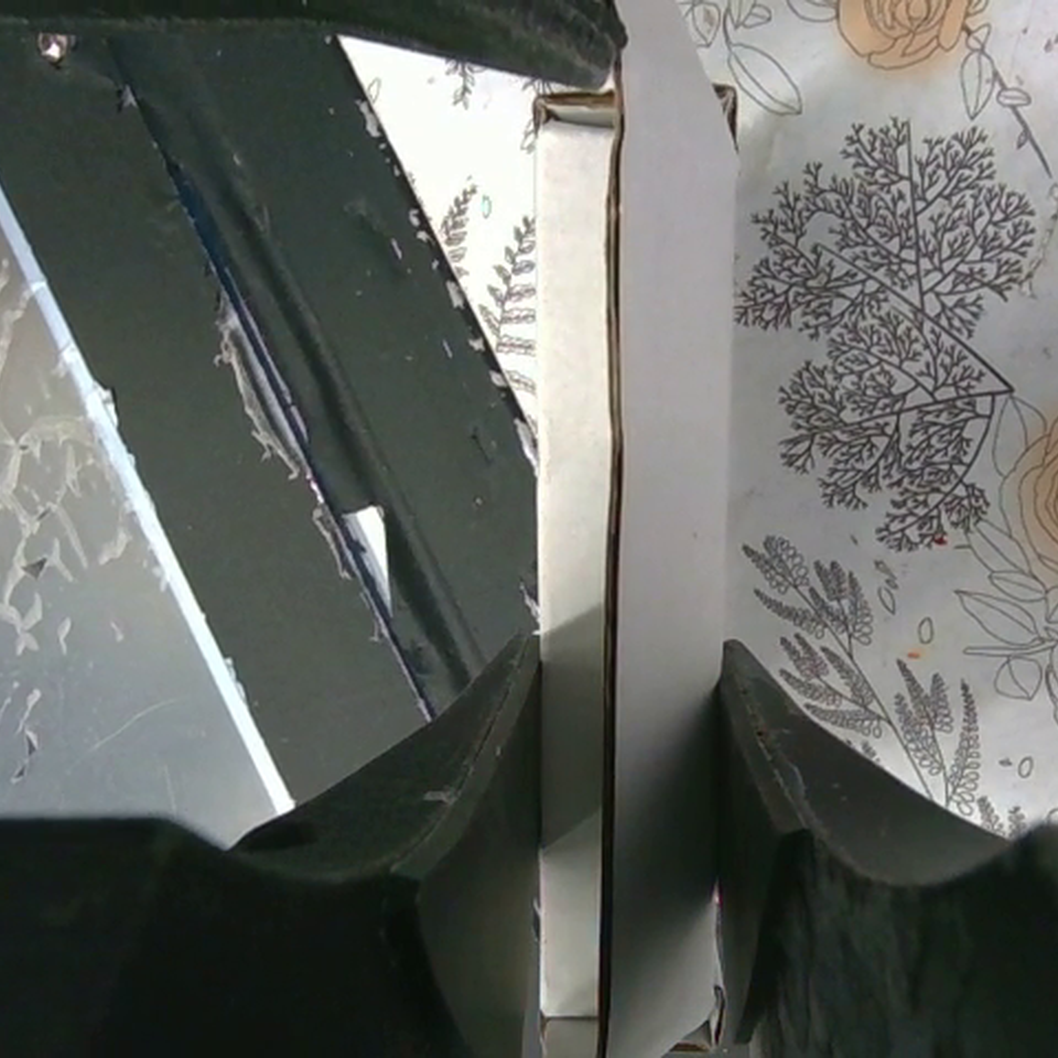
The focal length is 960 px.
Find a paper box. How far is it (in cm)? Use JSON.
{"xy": [635, 148], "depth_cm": 10.4}
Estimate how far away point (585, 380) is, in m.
0.118
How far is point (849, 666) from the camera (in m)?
0.209
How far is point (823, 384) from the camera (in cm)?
20.2
